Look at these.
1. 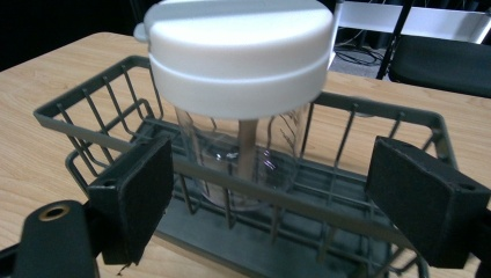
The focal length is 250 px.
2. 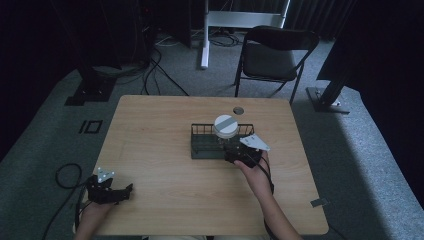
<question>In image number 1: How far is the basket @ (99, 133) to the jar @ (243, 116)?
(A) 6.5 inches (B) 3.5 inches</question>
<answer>B</answer>
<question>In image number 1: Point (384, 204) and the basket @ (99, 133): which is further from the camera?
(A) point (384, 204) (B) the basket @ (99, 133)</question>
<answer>B</answer>
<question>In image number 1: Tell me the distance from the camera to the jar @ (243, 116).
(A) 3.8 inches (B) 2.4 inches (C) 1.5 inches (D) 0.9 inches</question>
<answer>A</answer>
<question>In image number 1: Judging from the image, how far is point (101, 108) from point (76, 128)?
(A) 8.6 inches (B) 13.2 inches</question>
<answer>A</answer>
